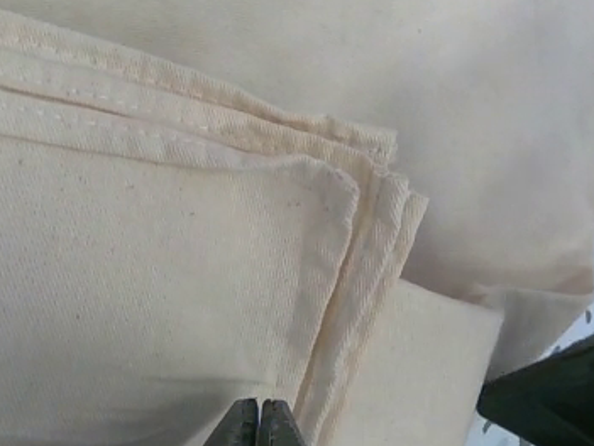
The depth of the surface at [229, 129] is 14.6 cm.
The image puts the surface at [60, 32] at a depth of 13.5 cm.
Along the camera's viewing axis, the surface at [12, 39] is 13.1 cm out.
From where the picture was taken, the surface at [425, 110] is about 26.1 cm away.
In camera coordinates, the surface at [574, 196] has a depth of 33.9 cm.
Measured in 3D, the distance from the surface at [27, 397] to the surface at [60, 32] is 7.3 cm.
